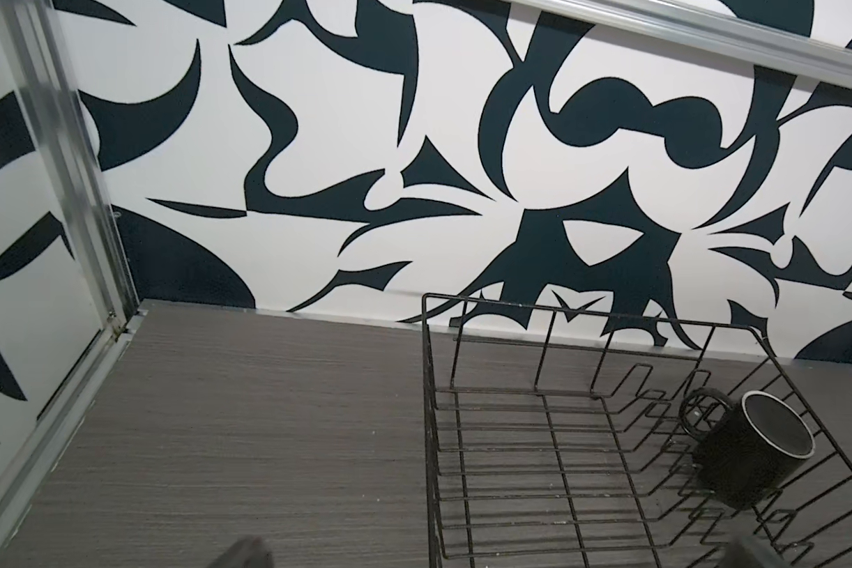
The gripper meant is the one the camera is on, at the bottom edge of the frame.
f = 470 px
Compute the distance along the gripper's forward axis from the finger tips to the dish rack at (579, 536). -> 0.255 m.
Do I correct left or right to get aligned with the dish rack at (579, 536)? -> Right.
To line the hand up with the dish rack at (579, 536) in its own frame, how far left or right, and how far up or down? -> Right 0.092 m, down 0.319 m.
